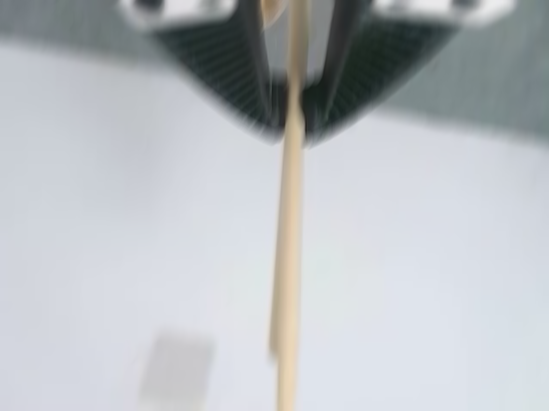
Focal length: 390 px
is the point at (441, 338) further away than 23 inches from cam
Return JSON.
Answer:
{"value": false}
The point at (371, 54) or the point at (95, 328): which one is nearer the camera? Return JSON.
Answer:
{"value": "point at (371, 54)"}
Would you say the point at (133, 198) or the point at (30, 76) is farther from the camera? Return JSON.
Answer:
{"value": "point at (30, 76)"}
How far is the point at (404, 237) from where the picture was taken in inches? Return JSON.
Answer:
{"value_in": 18.3}
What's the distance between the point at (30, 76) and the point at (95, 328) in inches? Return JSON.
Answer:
{"value_in": 13.4}
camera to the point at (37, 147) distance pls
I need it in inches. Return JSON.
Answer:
{"value_in": 17.2}
